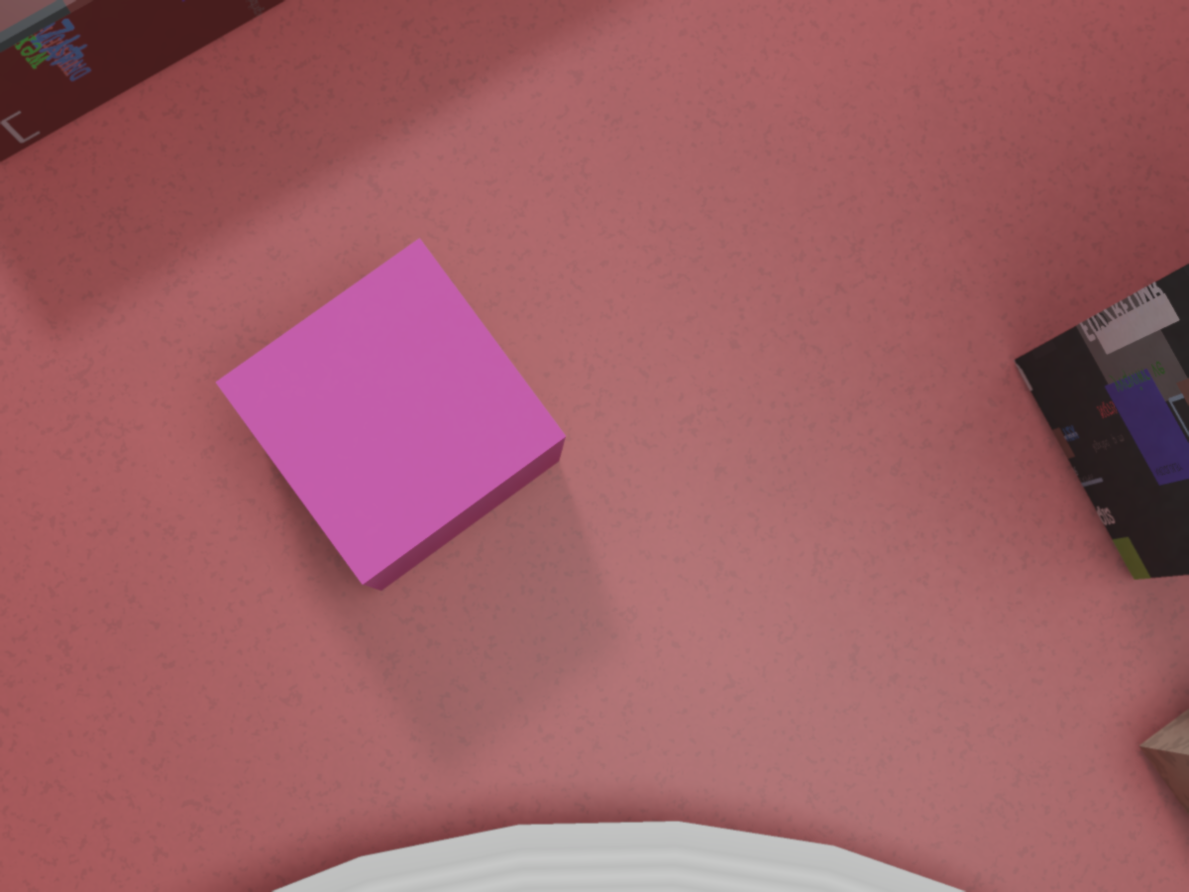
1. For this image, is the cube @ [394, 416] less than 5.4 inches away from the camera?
No.
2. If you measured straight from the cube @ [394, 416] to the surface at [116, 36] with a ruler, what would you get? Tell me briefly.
Best guess: 2.8 inches.
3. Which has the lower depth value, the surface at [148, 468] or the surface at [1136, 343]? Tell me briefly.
The surface at [1136, 343] is closest.
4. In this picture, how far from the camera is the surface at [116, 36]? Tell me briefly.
Roughly 9.7 inches from the viewpoint.
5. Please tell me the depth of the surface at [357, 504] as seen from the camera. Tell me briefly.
The depth is 9.0 inches.
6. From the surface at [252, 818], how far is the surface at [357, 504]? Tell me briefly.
Straight line: 2.3 inches.
